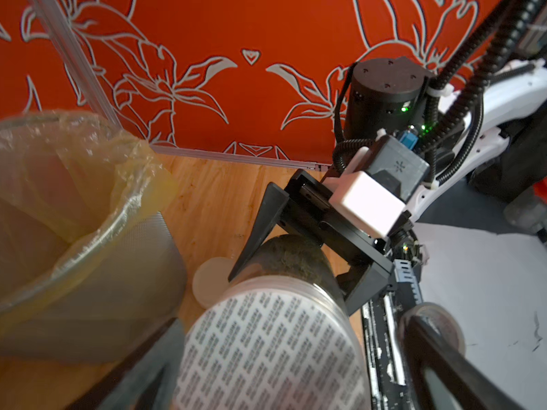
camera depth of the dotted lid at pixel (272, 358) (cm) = 9
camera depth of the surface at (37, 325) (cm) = 24
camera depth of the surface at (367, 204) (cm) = 12
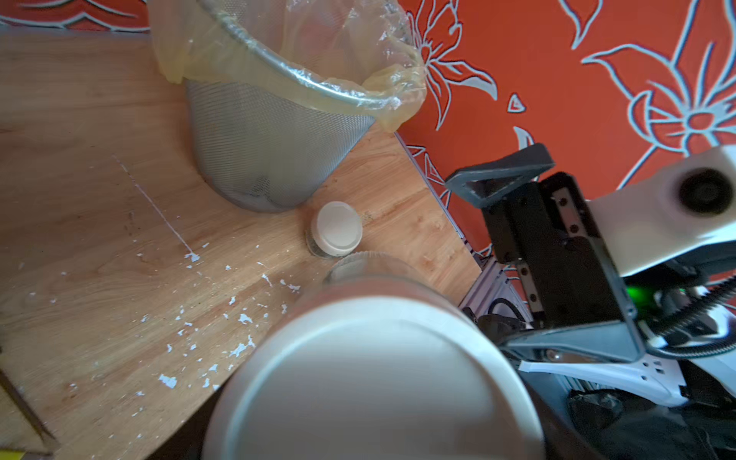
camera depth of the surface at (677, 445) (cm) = 53
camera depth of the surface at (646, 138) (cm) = 47
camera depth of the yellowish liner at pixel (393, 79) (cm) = 29
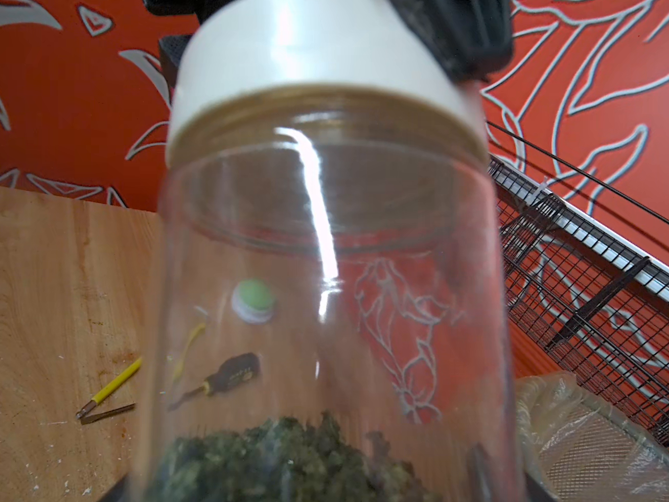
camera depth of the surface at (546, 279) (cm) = 50
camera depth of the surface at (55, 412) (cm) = 33
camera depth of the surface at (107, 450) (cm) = 33
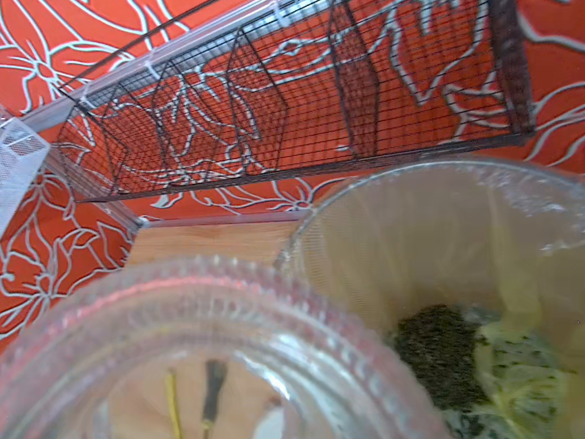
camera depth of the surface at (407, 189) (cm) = 37
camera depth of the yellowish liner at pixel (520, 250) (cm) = 35
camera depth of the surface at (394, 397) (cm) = 8
